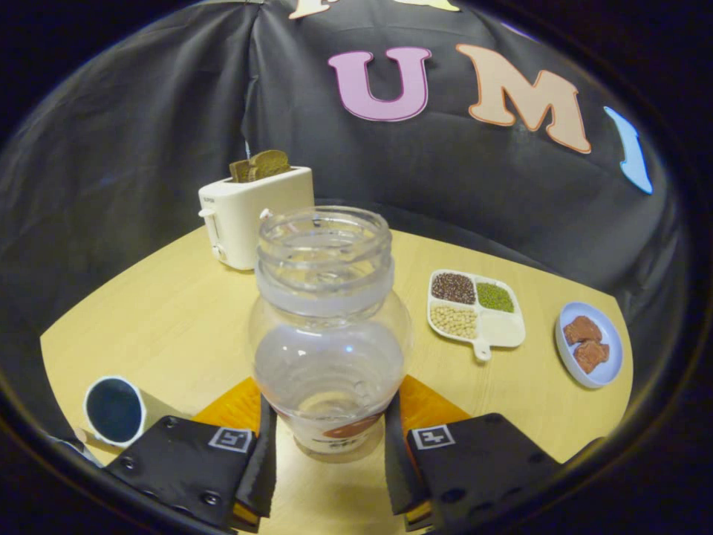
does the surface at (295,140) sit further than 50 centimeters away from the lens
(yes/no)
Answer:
Yes.
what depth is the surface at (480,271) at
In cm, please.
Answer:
Roughly 39.1 centimeters.
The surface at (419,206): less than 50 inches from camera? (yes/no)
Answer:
Yes.
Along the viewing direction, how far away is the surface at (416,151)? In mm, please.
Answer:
Roughly 558 millimeters.
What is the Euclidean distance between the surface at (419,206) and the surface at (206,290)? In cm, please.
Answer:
Roughly 57.1 centimeters.
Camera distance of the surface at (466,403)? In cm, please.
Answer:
Roughly 20.2 centimeters.
